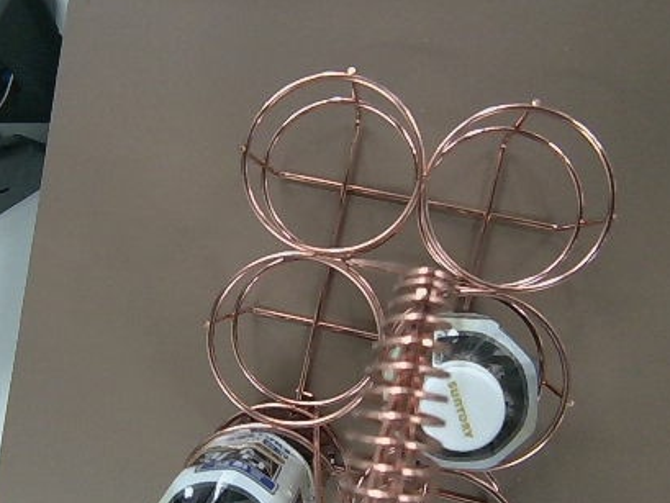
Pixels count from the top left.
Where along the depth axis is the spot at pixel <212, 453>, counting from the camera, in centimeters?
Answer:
33.6 centimeters or so.
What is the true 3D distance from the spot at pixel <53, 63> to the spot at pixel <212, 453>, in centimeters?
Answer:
Roughly 32.8 centimeters.
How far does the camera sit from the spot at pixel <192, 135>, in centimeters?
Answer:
Looks like 48.6 centimeters.
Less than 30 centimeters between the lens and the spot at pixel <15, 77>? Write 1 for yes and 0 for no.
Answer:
0
